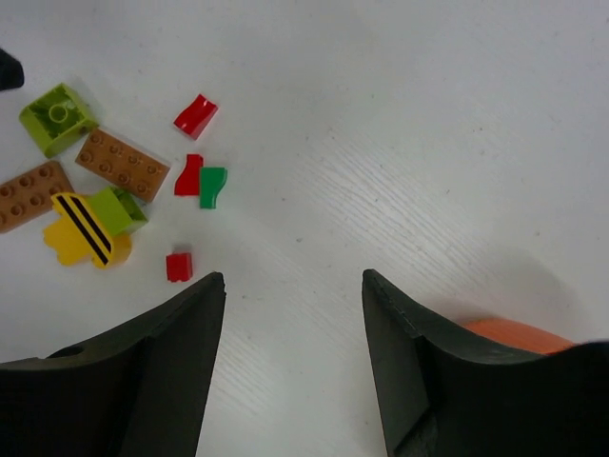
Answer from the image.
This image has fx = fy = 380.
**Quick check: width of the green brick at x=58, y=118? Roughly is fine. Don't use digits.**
forty-six millimetres

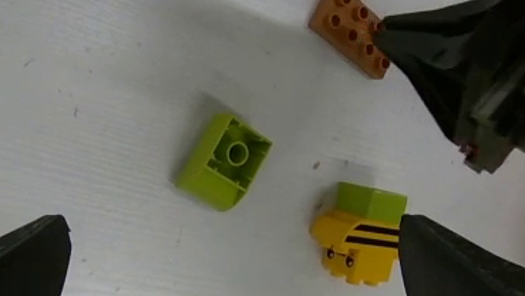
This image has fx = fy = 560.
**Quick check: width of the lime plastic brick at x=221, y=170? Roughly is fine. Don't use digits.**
thirty-seven millimetres

